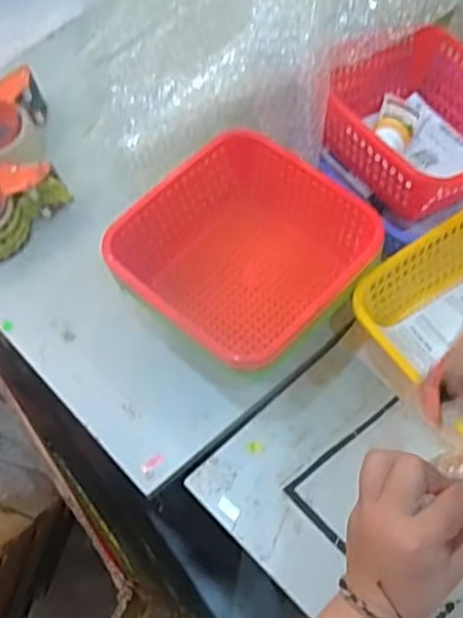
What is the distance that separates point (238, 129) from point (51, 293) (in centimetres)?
28.8

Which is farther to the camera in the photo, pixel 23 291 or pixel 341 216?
pixel 23 291

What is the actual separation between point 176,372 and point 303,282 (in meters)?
0.172

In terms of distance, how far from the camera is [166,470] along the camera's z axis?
686 millimetres

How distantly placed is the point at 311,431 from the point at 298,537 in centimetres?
11.2

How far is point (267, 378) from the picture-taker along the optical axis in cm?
72.5

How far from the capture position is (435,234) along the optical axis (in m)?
0.706

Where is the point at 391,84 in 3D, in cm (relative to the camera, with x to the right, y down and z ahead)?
(20.4, -28.0, 86.5)

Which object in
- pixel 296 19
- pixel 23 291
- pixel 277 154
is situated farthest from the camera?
pixel 23 291

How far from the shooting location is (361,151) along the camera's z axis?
0.722 m

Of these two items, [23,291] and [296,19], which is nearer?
[296,19]

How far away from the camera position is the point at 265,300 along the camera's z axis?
0.746 m

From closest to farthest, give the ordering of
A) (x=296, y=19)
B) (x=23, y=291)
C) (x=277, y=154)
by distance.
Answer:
(x=296, y=19) → (x=277, y=154) → (x=23, y=291)

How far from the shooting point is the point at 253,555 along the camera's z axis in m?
0.628

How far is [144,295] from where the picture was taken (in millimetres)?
730

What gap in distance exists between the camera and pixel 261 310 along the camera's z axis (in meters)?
0.741

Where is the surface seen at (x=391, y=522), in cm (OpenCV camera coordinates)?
(10.1, 13.4, 40.0)

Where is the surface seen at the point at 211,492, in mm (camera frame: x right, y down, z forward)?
(-20, 186, 666)

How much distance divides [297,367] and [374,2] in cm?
39.8

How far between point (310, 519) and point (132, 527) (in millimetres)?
352

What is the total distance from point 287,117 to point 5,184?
35.9 centimetres

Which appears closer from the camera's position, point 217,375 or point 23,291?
point 217,375

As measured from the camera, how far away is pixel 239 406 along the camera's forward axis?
2.339ft
